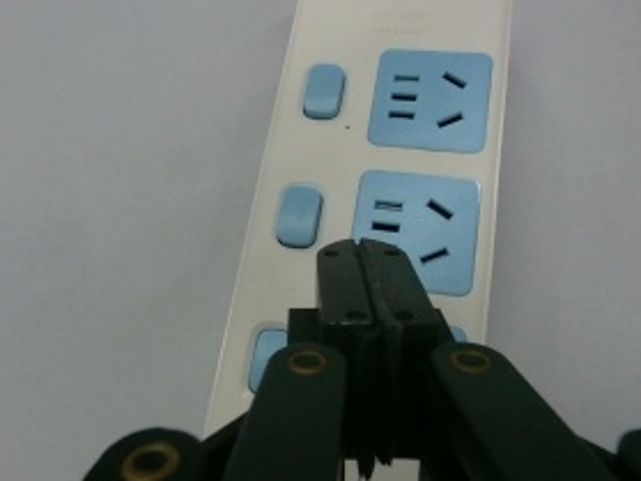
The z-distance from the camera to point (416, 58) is 156 mm.
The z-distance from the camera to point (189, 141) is 195 mm.
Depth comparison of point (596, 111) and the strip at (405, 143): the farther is point (596, 111).
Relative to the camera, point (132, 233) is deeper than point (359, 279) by 95 mm.
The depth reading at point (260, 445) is 56 mm.
